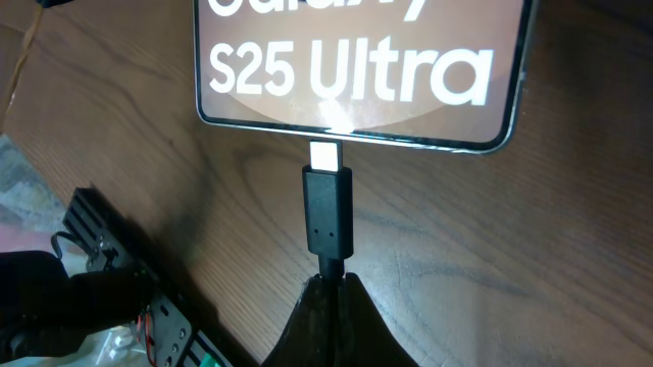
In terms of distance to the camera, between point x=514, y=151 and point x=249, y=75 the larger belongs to point x=514, y=151.
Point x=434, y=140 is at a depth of 6.8 cm.
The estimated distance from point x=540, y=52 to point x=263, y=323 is 33.4 cm.
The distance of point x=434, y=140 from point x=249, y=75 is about 4.8 cm.
